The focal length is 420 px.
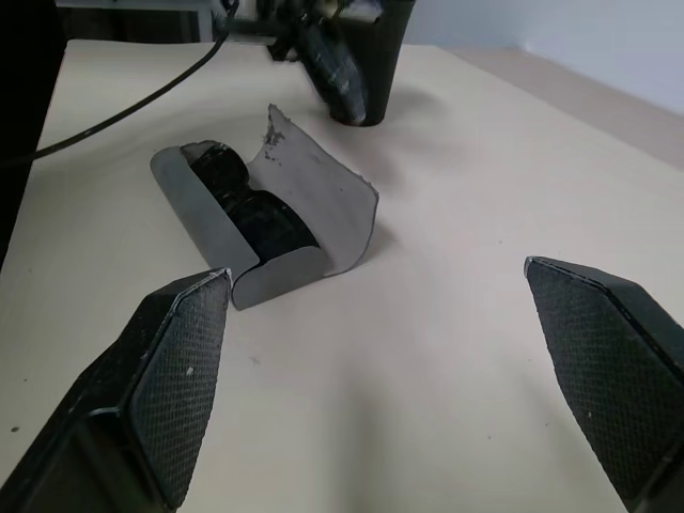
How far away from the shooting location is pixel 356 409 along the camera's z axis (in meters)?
0.19

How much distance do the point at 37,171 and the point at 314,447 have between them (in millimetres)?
301

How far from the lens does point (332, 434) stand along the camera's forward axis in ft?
0.59

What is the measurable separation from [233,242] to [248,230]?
0.01 meters

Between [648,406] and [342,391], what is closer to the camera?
[648,406]

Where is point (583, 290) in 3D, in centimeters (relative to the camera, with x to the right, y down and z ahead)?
(4.6, 0.6, 7.9)

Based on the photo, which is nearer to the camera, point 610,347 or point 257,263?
point 610,347

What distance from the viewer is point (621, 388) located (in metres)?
0.07

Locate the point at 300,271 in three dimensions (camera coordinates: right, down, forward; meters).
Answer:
(-0.022, 0.009, 0.246)

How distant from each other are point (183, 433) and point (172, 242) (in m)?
0.23

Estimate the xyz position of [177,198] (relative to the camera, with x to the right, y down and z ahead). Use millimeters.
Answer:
(-109, -40, 285)

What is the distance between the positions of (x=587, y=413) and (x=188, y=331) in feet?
0.24

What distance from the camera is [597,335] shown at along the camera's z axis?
74 mm

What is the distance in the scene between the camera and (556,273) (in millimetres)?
88

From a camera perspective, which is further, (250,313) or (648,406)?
(250,313)

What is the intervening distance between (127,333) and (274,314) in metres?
0.17

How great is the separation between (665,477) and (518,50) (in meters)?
0.93

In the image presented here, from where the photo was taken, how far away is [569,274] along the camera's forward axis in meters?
0.08

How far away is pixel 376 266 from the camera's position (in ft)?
0.89

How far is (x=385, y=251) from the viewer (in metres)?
0.28

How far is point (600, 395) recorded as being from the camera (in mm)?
74
